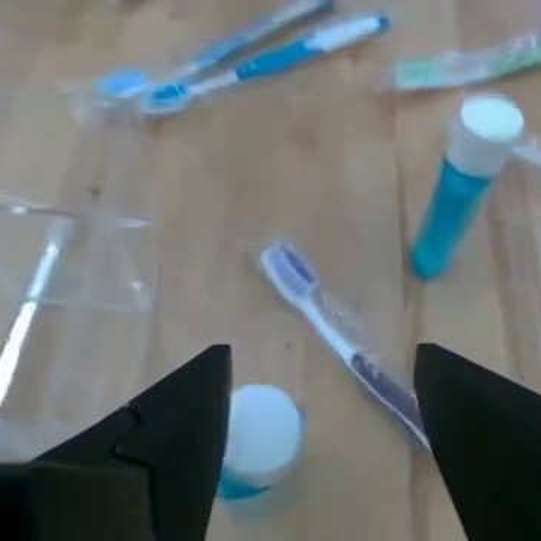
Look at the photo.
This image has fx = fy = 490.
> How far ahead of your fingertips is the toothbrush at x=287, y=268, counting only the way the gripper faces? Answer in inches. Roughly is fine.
5
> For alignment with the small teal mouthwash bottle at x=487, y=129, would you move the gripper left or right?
right
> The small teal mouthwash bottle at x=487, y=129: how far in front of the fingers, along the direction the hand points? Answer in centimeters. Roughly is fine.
8
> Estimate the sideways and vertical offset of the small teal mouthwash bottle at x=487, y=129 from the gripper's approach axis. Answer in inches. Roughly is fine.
right: 3, up: 2
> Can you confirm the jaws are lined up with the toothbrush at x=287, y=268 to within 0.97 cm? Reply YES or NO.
NO
